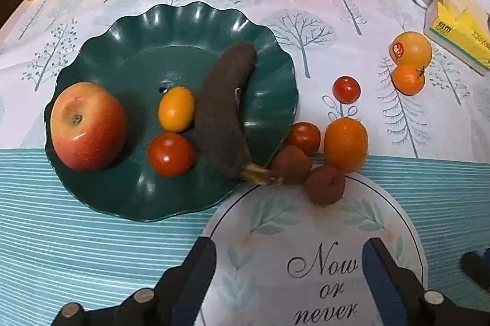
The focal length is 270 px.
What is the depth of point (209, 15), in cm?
25.8
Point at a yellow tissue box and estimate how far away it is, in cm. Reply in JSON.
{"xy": [463, 35], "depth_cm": 32.9}
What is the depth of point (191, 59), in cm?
25.1
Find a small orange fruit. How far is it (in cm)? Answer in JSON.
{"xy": [175, 109], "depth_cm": 19.5}
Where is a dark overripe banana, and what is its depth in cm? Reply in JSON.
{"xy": [223, 108], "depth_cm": 19.9}
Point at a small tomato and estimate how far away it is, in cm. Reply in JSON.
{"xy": [346, 89], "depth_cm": 25.3}
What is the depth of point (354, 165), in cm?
21.5
